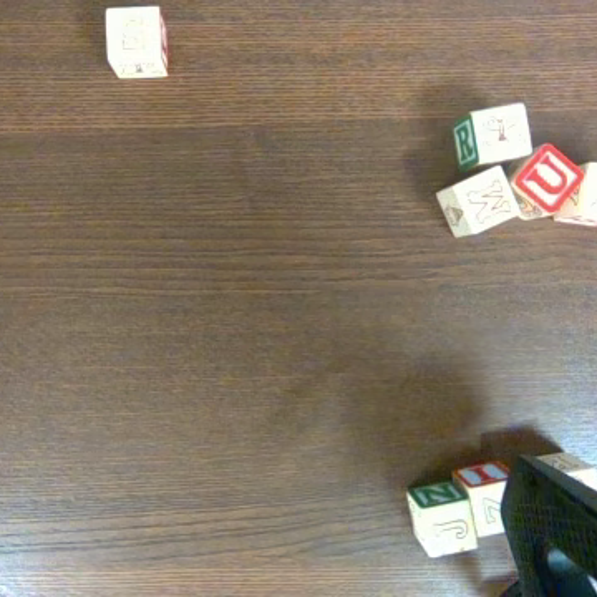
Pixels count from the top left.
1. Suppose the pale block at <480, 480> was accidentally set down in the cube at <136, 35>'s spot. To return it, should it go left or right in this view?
right
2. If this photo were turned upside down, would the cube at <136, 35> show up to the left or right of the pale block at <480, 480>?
right
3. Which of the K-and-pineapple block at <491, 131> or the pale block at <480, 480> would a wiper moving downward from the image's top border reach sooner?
the K-and-pineapple block
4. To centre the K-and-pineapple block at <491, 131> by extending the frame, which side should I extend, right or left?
right
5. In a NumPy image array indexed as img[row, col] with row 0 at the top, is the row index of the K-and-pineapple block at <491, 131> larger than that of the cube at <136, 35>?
yes
